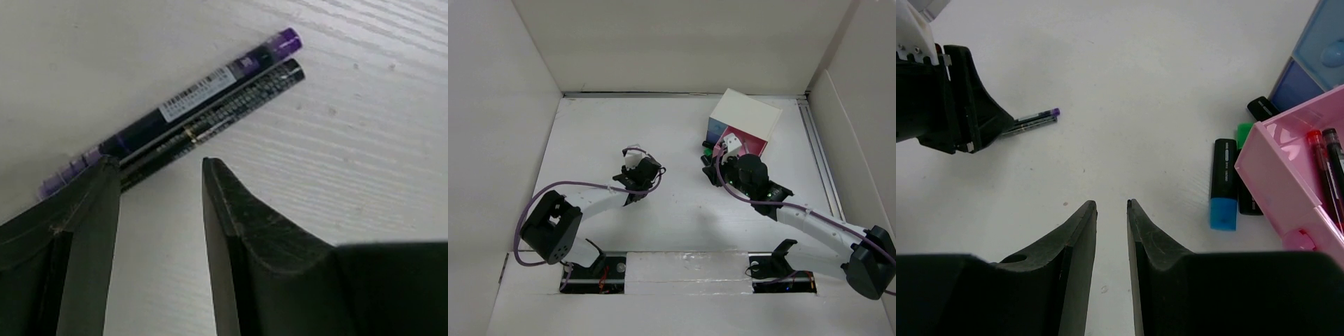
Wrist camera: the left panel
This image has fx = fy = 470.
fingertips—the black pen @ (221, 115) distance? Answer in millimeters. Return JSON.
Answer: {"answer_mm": 39}
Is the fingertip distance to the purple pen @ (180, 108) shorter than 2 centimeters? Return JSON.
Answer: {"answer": false}
